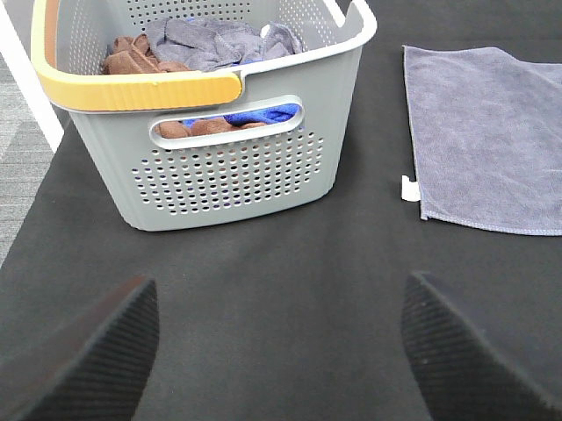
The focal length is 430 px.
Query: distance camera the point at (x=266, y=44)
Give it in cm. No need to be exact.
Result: about 58 centimeters
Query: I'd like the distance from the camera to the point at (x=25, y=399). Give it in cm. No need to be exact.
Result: about 6 centimeters
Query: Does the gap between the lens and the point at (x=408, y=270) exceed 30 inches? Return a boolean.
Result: false
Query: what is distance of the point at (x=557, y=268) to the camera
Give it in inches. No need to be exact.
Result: about 16 inches
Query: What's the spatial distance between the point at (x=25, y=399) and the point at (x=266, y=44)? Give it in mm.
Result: about 567 millimeters
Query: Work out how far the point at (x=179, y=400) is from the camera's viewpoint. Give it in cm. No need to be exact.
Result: about 34 centimeters
